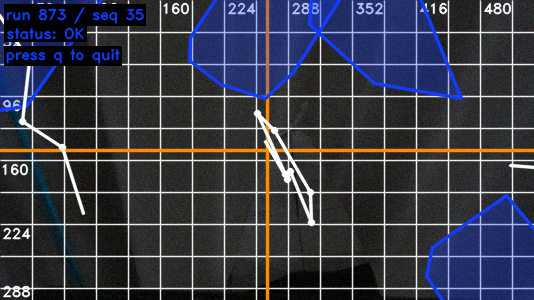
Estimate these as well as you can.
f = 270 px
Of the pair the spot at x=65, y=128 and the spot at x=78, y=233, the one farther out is the spot at x=78, y=233.
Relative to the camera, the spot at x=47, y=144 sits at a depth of 15.1 inches.
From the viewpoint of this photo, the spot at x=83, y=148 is 15.5 inches away.
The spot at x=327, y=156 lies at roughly 15.7 inches from the camera.
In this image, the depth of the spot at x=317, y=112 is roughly 14.5 inches.
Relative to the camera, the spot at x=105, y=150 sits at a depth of 15.5 inches.
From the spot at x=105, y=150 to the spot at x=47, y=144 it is 3.2 inches.
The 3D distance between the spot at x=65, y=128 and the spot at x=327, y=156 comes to 15.0 inches.
